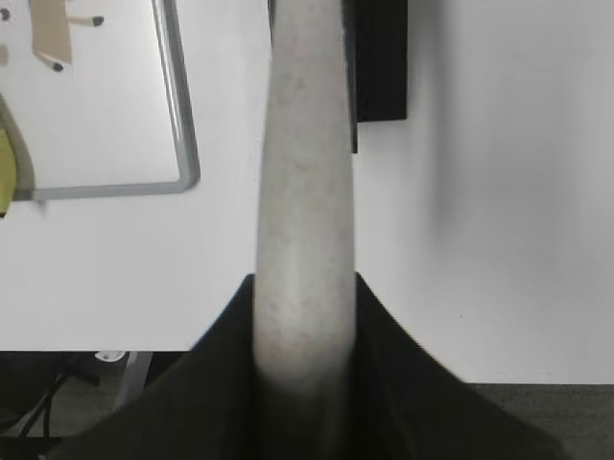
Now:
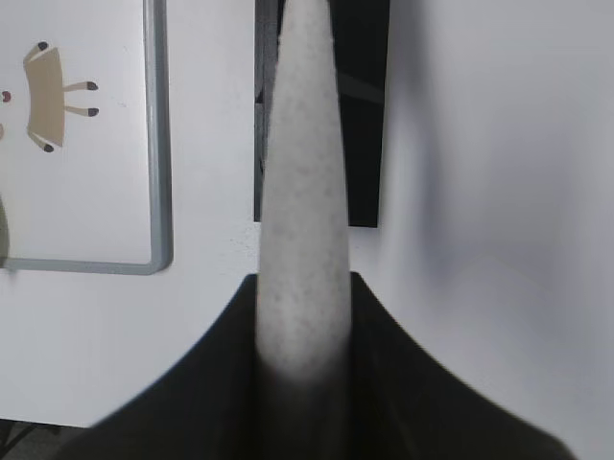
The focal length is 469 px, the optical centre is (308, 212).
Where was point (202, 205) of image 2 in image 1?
[224, 115]
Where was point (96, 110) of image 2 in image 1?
[101, 19]
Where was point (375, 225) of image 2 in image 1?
[404, 117]
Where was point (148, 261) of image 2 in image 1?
[176, 178]
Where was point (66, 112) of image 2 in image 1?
[71, 25]
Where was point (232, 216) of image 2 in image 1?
[256, 123]
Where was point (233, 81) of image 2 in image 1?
out of view
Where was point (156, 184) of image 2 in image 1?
[174, 96]
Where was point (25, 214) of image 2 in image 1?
[42, 140]
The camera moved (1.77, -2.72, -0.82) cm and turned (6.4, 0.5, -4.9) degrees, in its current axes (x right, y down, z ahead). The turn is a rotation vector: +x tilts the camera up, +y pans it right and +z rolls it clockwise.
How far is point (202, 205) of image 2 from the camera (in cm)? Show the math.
Same point in image 1: (224, 115)
Lens distortion: small
Corrected for the turn = (224, 115) rotated by (-6.4, -0.5, 4.9) degrees = (228, 162)
Parallax in y = 162 - 205 = -43 px
Pixels from centre = 162 - 212 = -50 px
Depth = (focal length * move down - pixels from centre * move ahead) / parallax = (469 * (-2.72) - (-50) * (-0.82)) / (-43) = (-1275.68 - 41) / (-43) = -1316.68 / (-43) = 30.6 cm
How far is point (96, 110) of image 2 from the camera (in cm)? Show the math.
Same point in image 1: (101, 19)
Lens distortion: small
Corrected for the turn = (101, 19) rotated by (-6.4, -0.5, 4.9) degrees = (119, 61)
Parallax in y = 61 - 110 = -49 px
Pixels from centre = 61 - 212 = -151 px
Depth = (focal length * move down - pixels from centre * move ahead) / parallax = (469 * (-2.72) - (-151) * (-0.82)) / (-49) = (-1275.68 - 123.82) / (-49) = -1399.5 / (-49) = 28.6 cm
